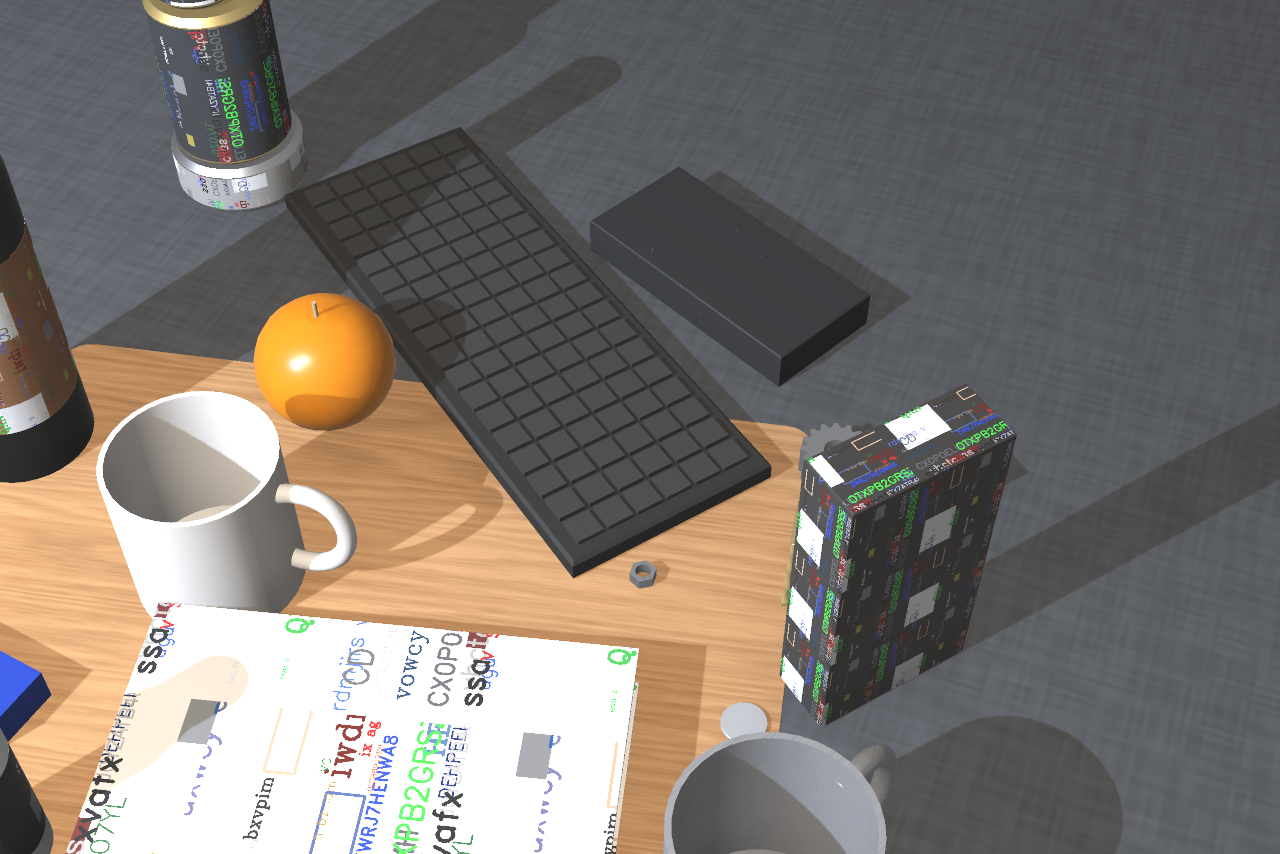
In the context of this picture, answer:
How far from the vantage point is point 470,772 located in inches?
31.30

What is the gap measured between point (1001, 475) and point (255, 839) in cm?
37.7

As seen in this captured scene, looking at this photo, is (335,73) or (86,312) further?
(335,73)

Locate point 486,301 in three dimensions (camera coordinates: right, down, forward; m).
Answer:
(-0.093, -0.076, 1.027)

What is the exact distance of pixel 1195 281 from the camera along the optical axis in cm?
106.5

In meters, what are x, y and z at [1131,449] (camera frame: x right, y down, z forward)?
(0.281, 0.013, 0.972)

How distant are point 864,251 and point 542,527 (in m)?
0.306

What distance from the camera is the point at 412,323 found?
1.014 metres

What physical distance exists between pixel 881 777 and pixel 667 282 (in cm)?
37.7

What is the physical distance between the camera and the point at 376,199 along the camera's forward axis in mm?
1094

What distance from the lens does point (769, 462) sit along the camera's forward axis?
0.964 m

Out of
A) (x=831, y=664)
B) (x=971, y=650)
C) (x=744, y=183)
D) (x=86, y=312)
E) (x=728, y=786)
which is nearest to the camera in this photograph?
(x=728, y=786)

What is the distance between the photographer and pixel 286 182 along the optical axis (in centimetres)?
110.5

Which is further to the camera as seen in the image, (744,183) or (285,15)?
(285,15)

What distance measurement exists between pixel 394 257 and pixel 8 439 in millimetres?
256

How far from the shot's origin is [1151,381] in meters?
1.008

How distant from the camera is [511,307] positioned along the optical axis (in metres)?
1.024
